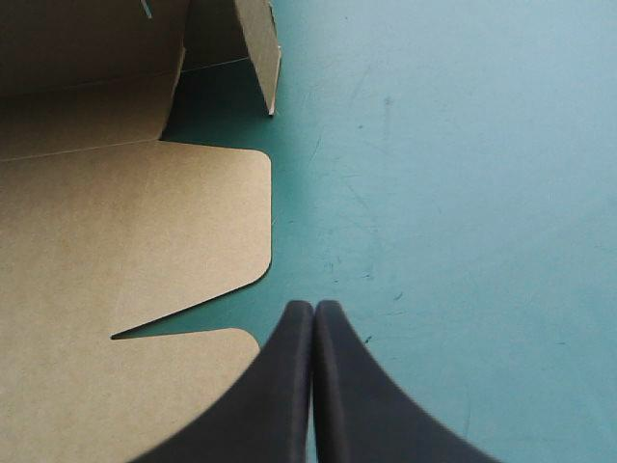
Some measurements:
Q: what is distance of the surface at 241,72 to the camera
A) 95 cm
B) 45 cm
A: B)
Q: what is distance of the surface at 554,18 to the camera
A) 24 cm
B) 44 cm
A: B)
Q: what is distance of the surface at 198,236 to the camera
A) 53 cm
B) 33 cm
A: B)
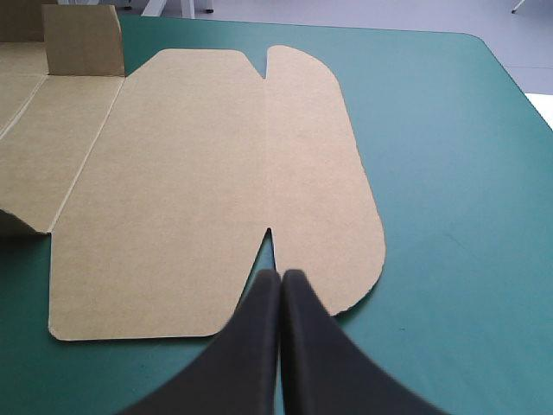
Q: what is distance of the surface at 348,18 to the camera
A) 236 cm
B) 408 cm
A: A)
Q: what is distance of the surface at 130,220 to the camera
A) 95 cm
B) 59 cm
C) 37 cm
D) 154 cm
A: C)
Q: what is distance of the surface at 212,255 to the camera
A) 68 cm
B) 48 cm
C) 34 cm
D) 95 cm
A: C)
